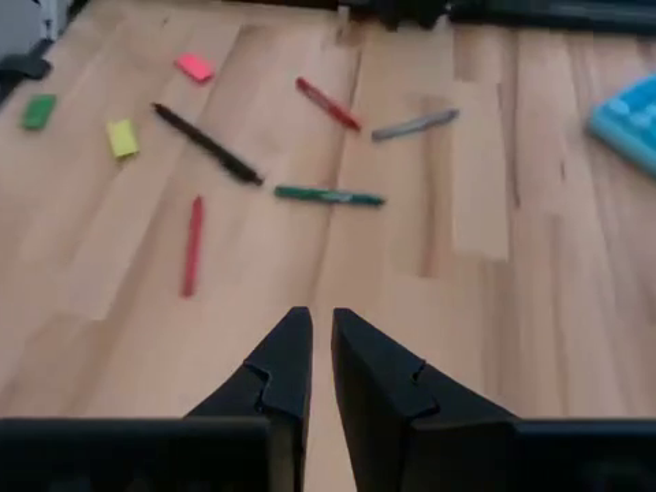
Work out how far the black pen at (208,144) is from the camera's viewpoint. 38.2 cm from the camera.
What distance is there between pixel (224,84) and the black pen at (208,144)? About 8.7 cm.
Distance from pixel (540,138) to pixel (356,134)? About 16.2 cm apart.
